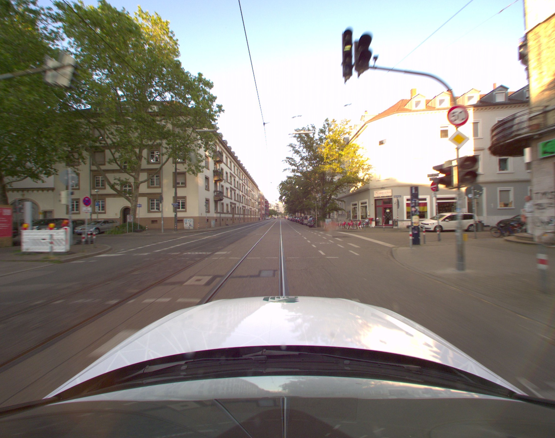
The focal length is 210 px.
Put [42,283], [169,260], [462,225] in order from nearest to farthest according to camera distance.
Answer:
[42,283]
[169,260]
[462,225]

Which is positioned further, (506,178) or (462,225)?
(506,178)

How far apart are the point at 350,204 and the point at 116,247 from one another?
2862 cm

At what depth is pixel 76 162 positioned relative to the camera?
78.9 ft

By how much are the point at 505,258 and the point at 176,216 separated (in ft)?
84.0

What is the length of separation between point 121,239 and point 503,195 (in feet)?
115

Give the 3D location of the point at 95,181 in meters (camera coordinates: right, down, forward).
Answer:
(-24.26, -4.95, 28.52)

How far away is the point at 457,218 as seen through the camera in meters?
18.8

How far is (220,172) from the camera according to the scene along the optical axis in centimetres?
3475

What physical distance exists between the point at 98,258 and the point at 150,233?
1444 cm

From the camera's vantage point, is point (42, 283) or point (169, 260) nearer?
point (42, 283)

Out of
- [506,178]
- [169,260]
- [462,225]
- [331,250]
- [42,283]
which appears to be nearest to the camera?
[42,283]

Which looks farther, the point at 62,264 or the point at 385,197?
the point at 385,197

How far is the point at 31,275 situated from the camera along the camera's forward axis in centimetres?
642

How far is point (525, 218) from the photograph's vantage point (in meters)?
9.69

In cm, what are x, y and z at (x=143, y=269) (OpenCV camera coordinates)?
(-416, 153, 667)

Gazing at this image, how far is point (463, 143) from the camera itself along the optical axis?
5791 mm

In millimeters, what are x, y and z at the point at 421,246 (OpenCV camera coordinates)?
(6337, 1189, 9503)

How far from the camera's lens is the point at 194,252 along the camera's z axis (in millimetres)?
9638

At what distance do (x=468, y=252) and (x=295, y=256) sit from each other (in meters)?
6.21

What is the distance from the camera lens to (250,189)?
255ft

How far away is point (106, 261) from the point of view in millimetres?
8183

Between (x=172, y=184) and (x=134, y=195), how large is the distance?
17.2 ft
